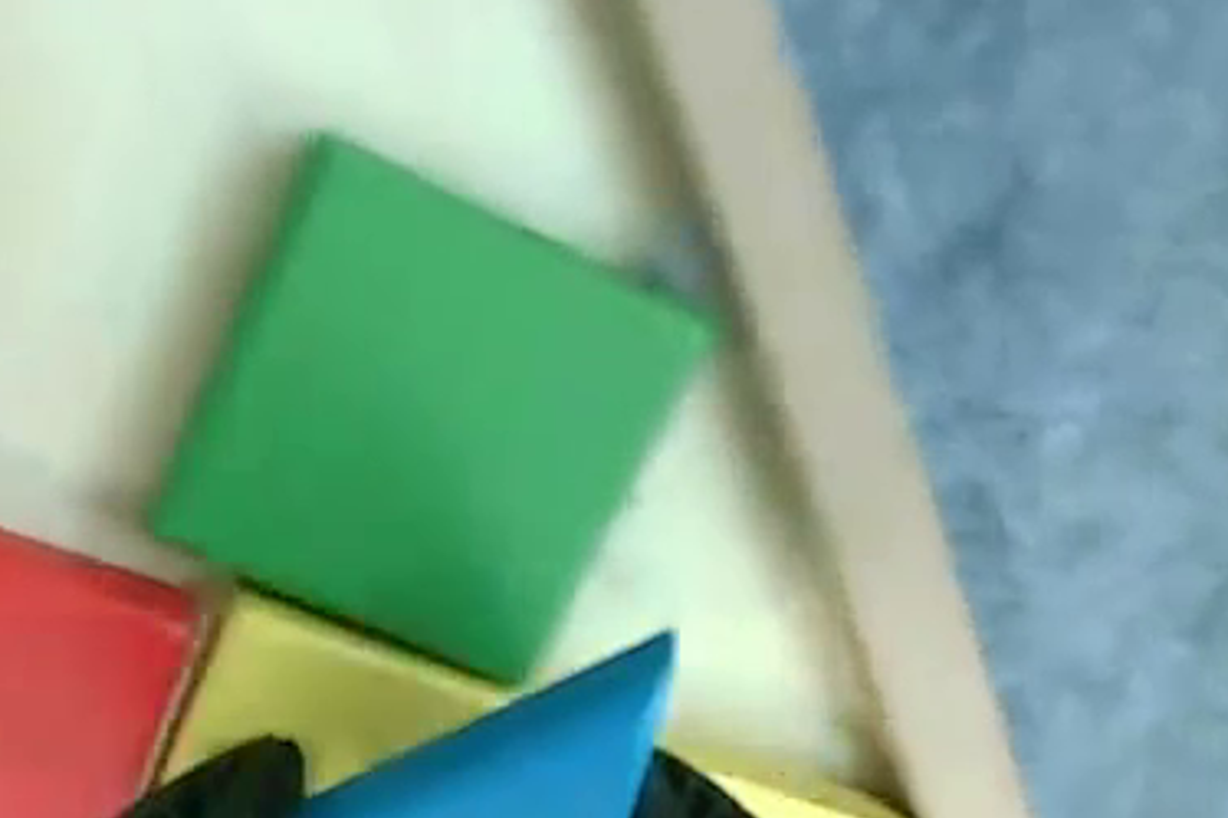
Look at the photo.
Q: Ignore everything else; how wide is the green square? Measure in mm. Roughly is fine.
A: 34
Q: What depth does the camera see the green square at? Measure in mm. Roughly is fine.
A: 117
